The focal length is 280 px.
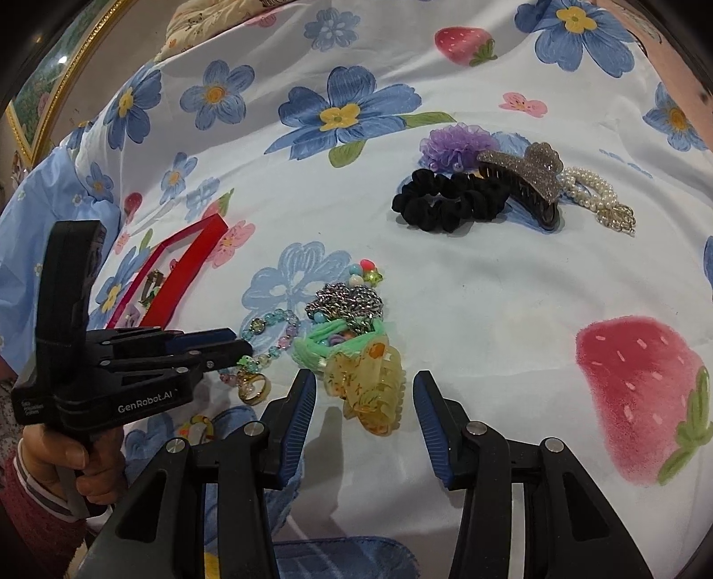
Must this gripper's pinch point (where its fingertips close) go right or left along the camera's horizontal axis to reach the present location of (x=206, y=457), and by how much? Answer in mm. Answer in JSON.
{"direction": "left", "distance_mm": 49}

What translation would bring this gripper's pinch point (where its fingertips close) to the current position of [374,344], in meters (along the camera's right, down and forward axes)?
(0.005, -0.018, 0.005)

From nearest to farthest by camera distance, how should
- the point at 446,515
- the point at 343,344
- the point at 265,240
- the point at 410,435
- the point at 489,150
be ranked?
the point at 446,515, the point at 410,435, the point at 343,344, the point at 489,150, the point at 265,240

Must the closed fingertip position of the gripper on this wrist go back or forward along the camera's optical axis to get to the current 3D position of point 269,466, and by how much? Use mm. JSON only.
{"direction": "back", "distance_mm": 64}

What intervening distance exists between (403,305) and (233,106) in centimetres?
56.4

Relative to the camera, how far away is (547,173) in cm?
15.3

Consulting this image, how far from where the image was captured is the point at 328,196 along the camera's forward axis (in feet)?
0.901

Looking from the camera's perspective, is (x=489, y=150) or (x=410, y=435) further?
(x=489, y=150)

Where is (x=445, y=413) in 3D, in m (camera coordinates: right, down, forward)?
(0.028, 0.037, 0.086)

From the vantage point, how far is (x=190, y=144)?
0.467 metres

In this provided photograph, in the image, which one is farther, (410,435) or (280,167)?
(280,167)

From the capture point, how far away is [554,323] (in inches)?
4.86

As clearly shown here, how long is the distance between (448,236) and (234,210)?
314 millimetres

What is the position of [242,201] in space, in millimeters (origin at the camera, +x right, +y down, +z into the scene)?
(-177, -154, 357)

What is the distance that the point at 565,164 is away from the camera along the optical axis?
0.640 feet

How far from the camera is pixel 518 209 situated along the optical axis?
0.171 meters

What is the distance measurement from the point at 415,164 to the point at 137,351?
31.3 centimetres

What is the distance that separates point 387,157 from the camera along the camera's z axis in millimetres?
287

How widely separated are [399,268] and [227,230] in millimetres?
269

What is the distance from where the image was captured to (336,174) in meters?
0.298

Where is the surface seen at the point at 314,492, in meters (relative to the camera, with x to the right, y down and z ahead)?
(-0.021, 0.084, 0.101)

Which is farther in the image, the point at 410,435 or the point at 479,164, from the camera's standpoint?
the point at 479,164

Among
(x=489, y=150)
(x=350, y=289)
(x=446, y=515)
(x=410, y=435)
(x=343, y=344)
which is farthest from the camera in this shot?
(x=489, y=150)

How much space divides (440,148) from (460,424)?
0.821 ft

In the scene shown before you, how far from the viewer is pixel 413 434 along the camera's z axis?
11.2 centimetres

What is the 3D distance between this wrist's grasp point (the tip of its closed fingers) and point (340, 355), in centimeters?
1.8

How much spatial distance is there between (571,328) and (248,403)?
19.7 centimetres
